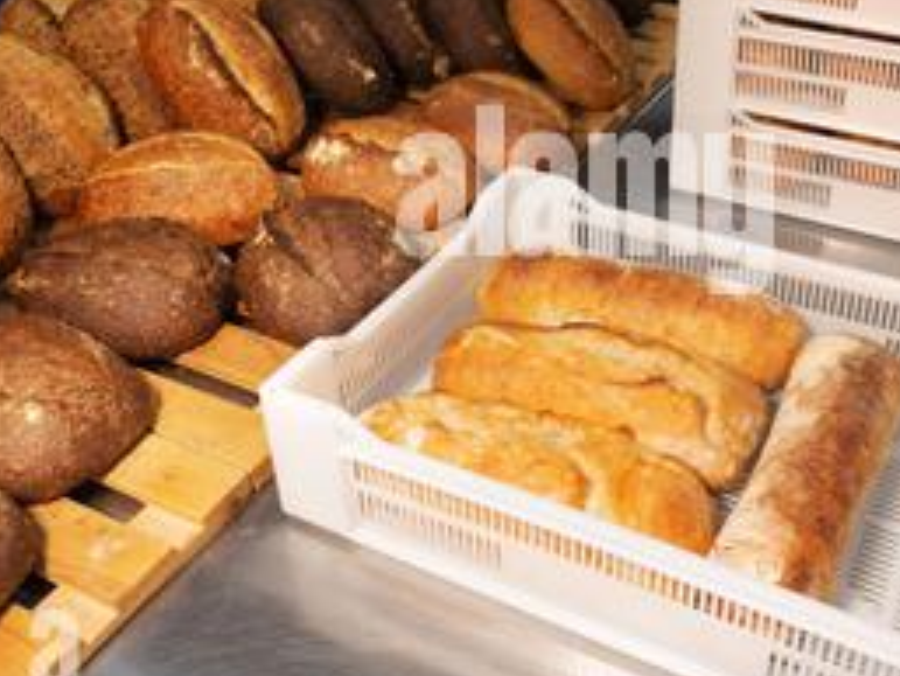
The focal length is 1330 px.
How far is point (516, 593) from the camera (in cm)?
83.7
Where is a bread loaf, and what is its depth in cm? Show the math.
Pixel: (555, 464)
Opposite edges: (365, 411), (712, 516)
Size in pixels = sqrt((712 - 365)^2 + (516 - 411)^2) = 363 px
Physical size ≈ 23.2 cm
Distance = focal length * physical size / size in pixels = 1330 * 23.2 / 363 = 85.0 cm
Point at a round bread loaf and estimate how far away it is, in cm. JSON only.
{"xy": [22, 404], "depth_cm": 87.7}
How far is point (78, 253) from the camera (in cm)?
100.7
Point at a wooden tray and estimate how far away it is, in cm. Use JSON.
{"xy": [110, 544], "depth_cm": 86.6}
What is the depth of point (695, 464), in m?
0.893
